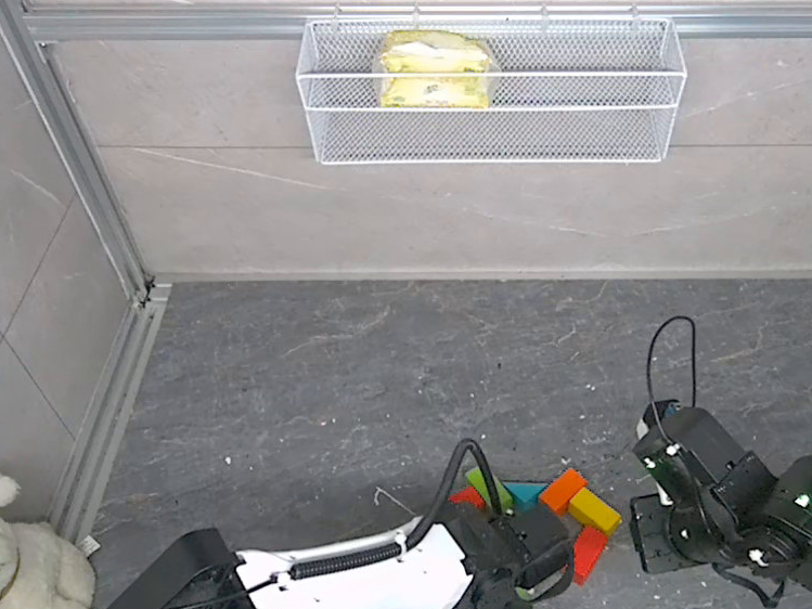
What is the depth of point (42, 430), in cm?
102.5
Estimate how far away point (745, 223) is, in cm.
119.3
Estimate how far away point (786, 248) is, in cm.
123.1
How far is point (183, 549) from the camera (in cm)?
47.9
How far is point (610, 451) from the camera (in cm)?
103.7
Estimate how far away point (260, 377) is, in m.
1.115
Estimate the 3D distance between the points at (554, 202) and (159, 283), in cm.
63.9
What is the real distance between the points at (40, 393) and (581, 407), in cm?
71.0
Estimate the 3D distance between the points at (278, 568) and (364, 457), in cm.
53.2
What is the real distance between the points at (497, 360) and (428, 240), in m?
0.229
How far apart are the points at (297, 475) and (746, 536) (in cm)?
62.5
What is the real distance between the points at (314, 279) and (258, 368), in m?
0.190
